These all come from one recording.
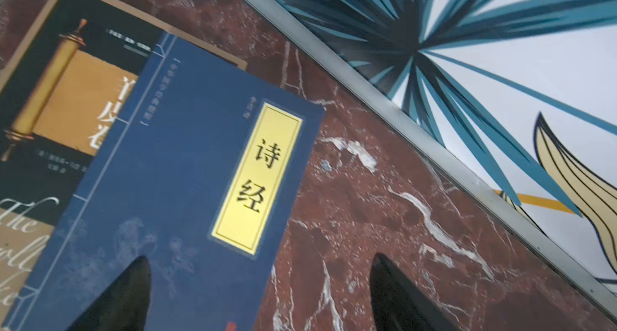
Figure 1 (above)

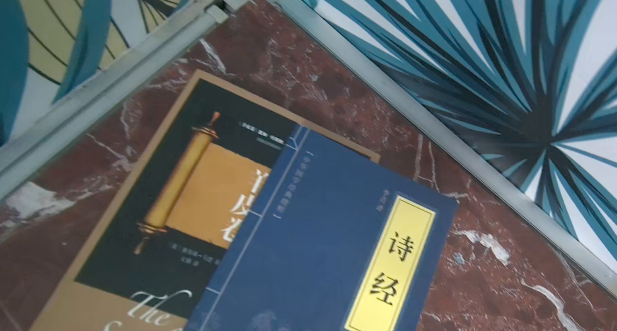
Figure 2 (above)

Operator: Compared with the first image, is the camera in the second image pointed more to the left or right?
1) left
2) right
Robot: 1
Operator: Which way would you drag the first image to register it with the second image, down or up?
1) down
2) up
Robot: 1
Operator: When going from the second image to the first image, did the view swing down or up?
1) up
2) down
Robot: 2
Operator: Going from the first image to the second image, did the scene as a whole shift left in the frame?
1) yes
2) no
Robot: 2
